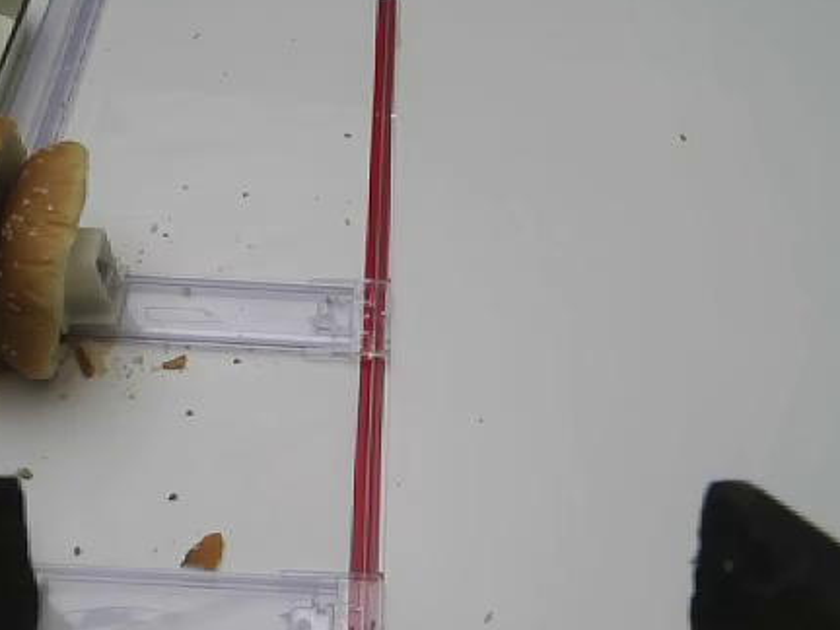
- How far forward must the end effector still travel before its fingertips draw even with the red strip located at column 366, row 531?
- Around 18.8cm forward.
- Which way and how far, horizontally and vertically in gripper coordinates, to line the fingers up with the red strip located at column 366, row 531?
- It's 0.2cm right and 13.3cm down in the gripper's frame.
